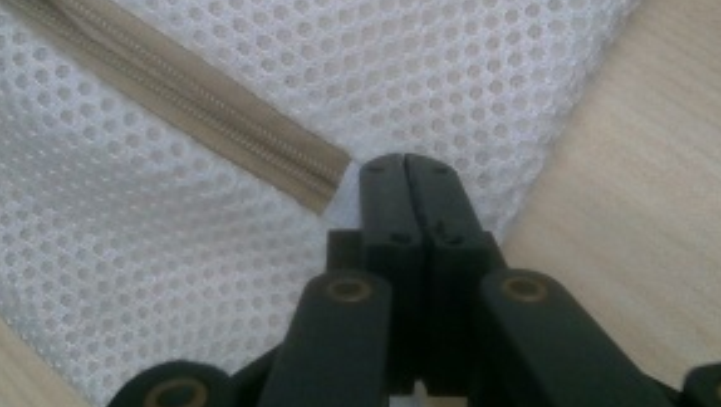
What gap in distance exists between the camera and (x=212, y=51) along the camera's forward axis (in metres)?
0.12

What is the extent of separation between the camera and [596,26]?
110mm

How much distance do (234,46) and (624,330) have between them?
10.1 cm

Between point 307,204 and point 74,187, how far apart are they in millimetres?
61

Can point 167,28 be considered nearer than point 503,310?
No

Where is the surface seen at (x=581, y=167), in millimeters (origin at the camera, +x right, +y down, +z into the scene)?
(45, -8, 112)

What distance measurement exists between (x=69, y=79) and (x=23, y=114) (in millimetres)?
13

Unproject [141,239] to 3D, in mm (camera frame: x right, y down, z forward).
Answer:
(-51, 8, 126)

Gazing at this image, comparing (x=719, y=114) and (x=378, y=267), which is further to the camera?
(x=719, y=114)

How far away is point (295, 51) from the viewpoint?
0.12 m

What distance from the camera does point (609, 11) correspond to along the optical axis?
0.11m

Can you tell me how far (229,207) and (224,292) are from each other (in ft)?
0.07

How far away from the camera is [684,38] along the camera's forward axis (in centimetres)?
10.8

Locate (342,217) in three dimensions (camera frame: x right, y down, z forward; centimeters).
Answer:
(-0.3, 0.2, 10.2)

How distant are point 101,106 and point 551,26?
99mm

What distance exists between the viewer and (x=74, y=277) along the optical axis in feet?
0.41

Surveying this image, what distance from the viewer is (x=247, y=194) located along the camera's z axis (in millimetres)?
114

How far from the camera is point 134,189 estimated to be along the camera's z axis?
0.12 m

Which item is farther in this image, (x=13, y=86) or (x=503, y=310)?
(x=13, y=86)

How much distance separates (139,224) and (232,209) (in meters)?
0.03

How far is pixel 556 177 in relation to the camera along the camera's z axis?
11.3 cm
